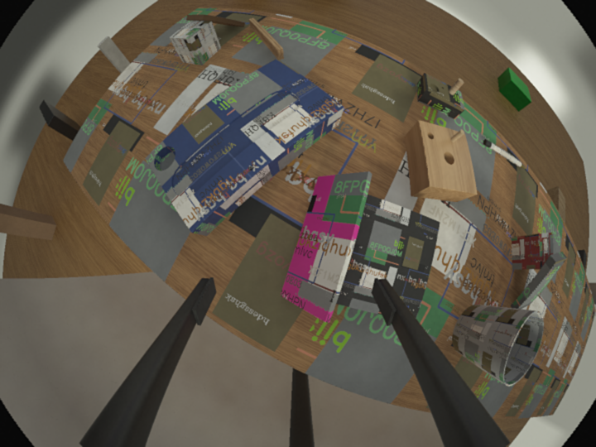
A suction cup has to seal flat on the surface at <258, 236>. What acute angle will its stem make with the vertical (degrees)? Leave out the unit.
0
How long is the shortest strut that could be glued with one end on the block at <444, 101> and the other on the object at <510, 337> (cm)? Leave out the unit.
29
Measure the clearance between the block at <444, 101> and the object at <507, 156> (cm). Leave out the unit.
7
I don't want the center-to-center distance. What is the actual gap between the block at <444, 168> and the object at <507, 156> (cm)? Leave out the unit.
10
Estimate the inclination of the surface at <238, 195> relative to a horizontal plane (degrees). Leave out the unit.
90
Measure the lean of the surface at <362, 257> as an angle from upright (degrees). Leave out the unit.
90
